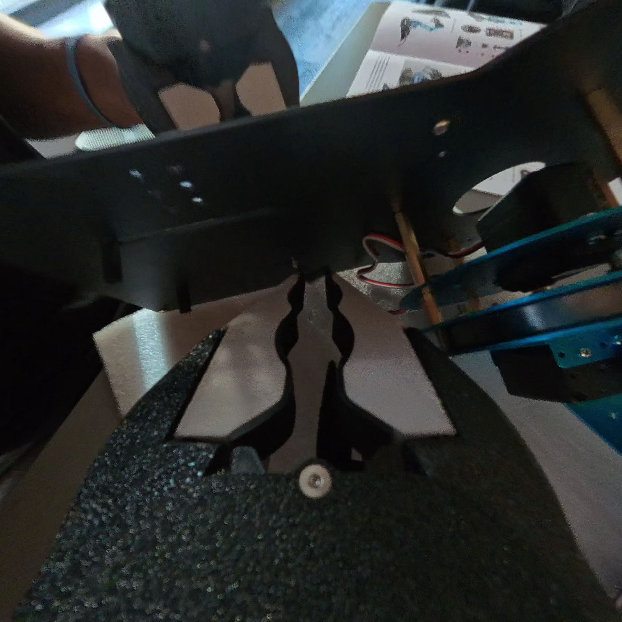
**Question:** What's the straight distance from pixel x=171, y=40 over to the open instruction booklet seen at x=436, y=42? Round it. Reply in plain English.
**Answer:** The Euclidean distance from pixel x=171, y=40 to the open instruction booklet seen at x=436, y=42 measures 0.36 metres.

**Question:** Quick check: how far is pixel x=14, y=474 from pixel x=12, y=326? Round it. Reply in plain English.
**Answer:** The distance of pixel x=14, y=474 from pixel x=12, y=326 is about 0.13 metres.

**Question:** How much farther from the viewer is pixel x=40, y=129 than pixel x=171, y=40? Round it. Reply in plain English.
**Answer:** In this image, pixel x=40, y=129 is behind pixel x=171, y=40 by roughly 0.13 metres.

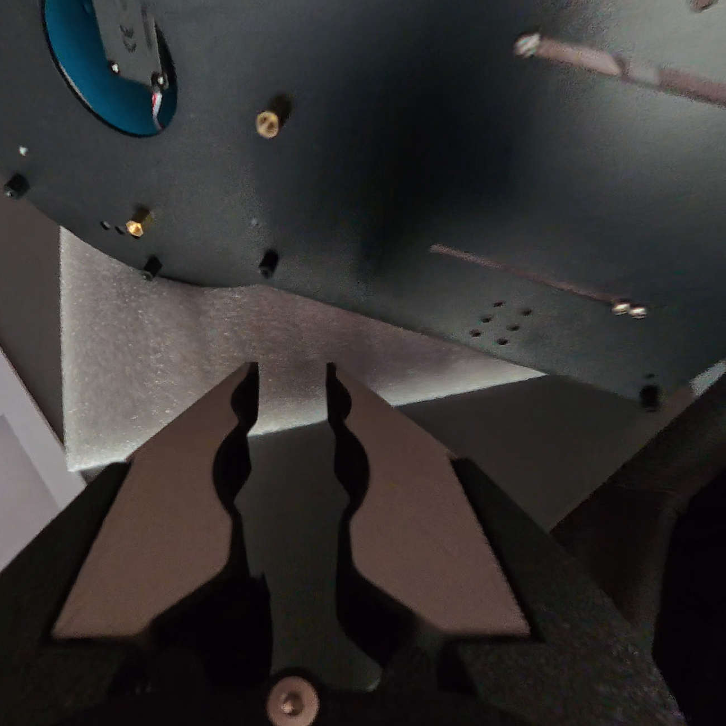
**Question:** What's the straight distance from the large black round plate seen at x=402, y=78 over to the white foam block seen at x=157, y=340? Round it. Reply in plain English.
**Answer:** The Euclidean distance from the large black round plate seen at x=402, y=78 to the white foam block seen at x=157, y=340 measures 0.13 metres.

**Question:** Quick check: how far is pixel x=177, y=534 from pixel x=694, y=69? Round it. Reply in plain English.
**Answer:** The distance of pixel x=177, y=534 from pixel x=694, y=69 is about 0.13 metres.

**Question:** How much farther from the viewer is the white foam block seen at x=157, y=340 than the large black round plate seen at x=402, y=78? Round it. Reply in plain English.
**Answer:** In this image, the white foam block seen at x=157, y=340 is behind the large black round plate seen at x=402, y=78 by roughly 0.06 metres.

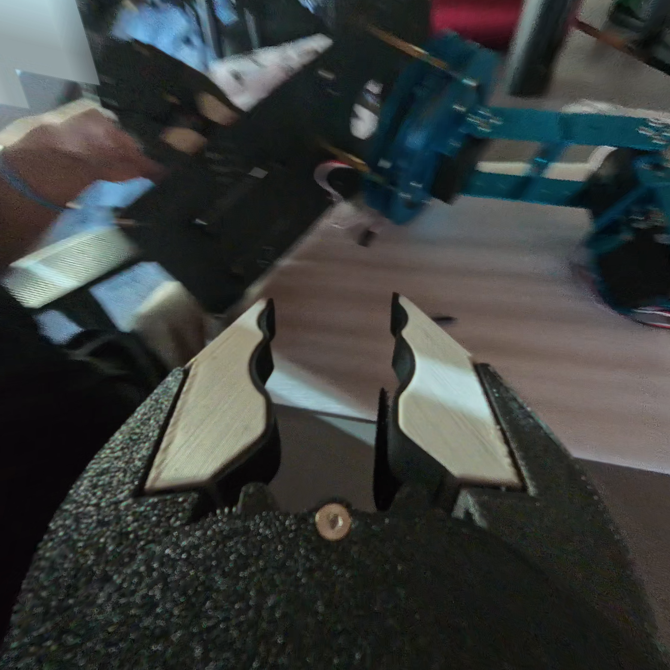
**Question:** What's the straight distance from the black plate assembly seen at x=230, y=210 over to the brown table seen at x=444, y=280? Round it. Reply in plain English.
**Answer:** The Euclidean distance from the black plate assembly seen at x=230, y=210 to the brown table seen at x=444, y=280 measures 0.17 metres.

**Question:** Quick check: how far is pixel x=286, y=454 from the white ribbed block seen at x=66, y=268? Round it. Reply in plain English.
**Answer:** The distance of pixel x=286, y=454 from the white ribbed block seen at x=66, y=268 is about 0.43 metres.

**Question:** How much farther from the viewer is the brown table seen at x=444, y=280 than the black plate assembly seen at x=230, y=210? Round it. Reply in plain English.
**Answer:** In this image, the brown table seen at x=444, y=280 is behind the black plate assembly seen at x=230, y=210 by roughly 0.06 metres.

